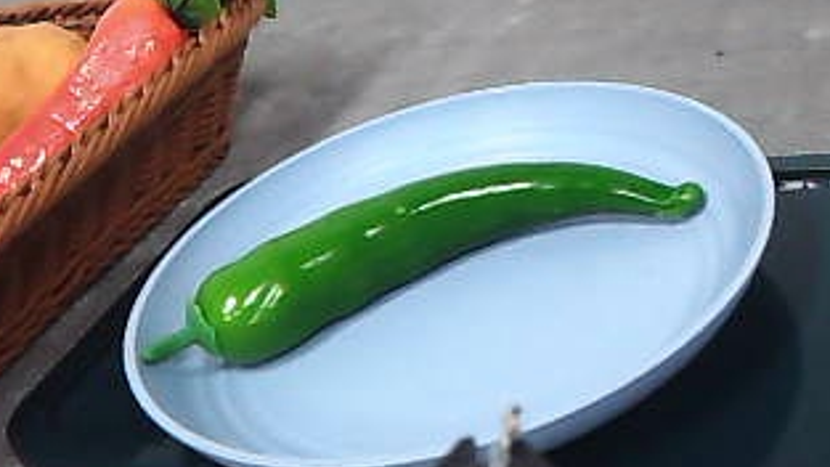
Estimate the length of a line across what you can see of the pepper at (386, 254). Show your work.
Physical size ≈ 14.5 cm
Edges: (186, 323), (628, 172)
Apparent size = √((628 − 186)² + (323 − 172)²) = 467 px
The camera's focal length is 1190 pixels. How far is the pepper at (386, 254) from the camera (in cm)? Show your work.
Distance = focal length × physical size / apparent size = 1190 × 14.5 / 467 = 36.9 cm
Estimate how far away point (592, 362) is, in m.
0.330
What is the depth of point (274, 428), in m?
0.343
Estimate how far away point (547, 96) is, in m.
0.426
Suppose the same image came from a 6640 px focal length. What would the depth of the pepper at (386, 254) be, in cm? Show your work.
Distance = focal length × physical size / apparent size = 6640 × 14.5 / 467 = 206.2 cm
